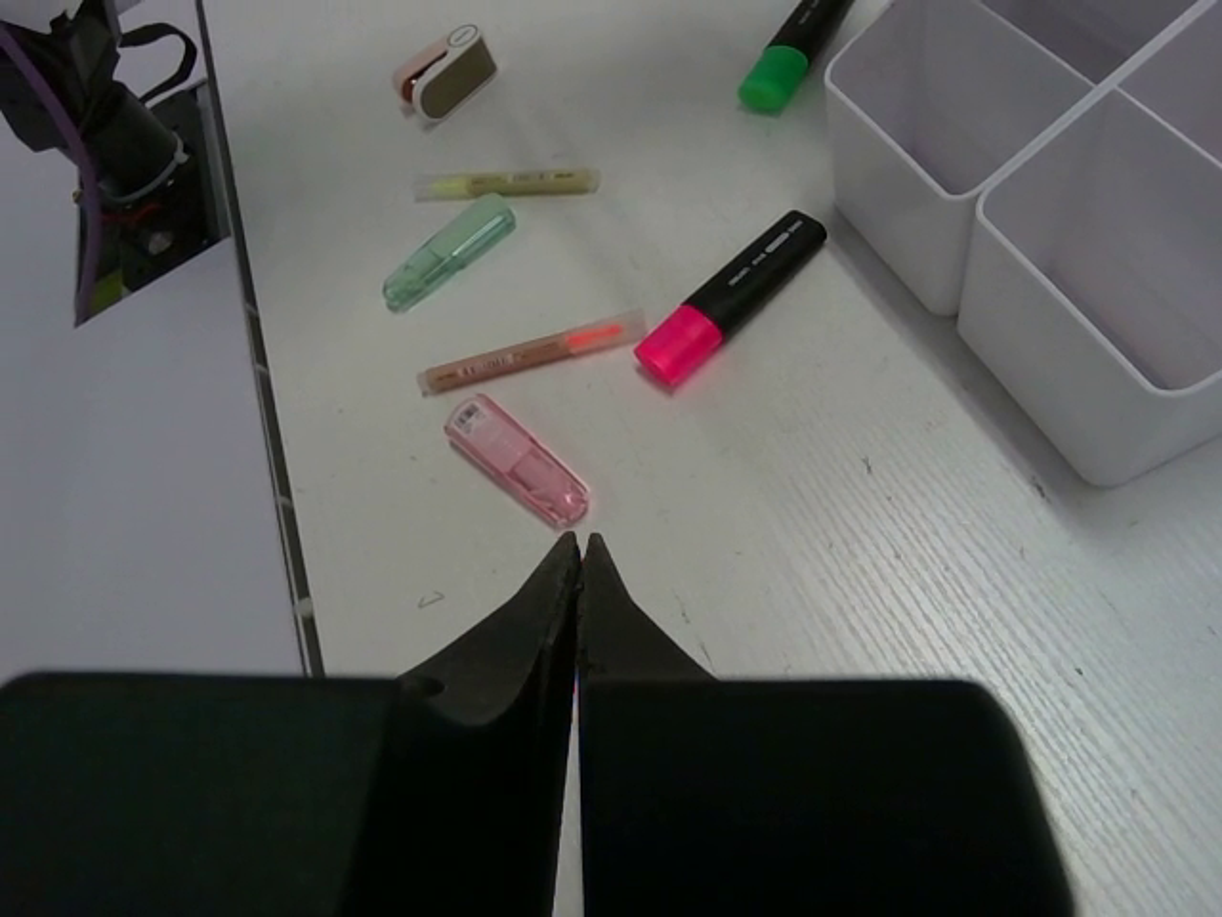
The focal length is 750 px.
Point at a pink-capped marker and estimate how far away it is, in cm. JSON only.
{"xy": [482, 430], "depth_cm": 34.7}
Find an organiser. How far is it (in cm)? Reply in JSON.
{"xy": [1079, 277], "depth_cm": 29.1}
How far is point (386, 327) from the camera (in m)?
0.415
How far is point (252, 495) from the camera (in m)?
0.386
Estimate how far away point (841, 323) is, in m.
0.332
